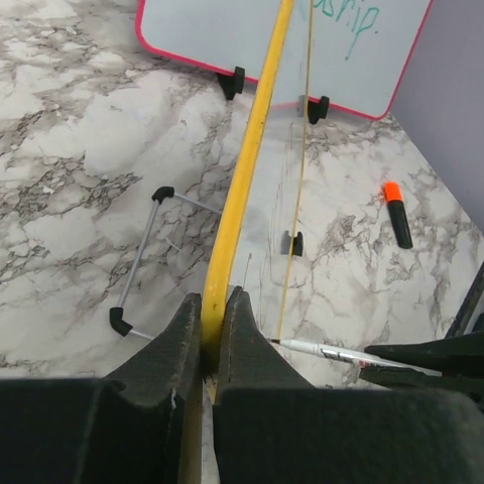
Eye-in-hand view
The whiteboard at pixel 210,34 is located 44.8 cm from the end effector's fingertips.
